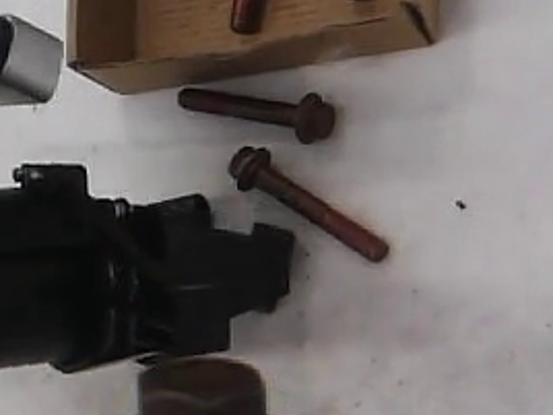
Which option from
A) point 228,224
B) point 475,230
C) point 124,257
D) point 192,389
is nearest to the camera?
point 192,389

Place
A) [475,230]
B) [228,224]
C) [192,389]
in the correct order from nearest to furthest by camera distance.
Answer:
[192,389]
[475,230]
[228,224]

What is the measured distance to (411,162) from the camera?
1.308ft

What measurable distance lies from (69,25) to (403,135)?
5.94 inches

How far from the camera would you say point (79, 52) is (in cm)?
43.1

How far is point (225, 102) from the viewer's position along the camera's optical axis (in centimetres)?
42.9

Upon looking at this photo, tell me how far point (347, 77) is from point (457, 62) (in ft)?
0.145

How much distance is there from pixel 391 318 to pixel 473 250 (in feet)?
0.131

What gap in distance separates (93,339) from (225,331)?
0.164 feet

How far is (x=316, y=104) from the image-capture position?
407mm

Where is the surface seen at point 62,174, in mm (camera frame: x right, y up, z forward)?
(-75, 12, 351)

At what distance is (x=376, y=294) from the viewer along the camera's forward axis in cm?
39.3

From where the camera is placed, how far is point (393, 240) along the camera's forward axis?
0.395 m

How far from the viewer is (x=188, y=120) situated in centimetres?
44.5

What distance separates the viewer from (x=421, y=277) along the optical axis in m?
0.387

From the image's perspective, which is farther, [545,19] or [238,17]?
[238,17]

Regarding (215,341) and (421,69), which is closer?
(215,341)

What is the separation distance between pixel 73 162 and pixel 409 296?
0.570 feet

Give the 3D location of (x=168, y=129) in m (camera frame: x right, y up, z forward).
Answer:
(-0.048, 0.035, 0.449)

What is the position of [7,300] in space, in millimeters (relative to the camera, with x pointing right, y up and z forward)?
(-89, -31, 328)

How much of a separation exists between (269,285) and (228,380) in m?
0.287

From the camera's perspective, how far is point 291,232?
1.327 feet

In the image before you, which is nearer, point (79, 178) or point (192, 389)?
point (192, 389)
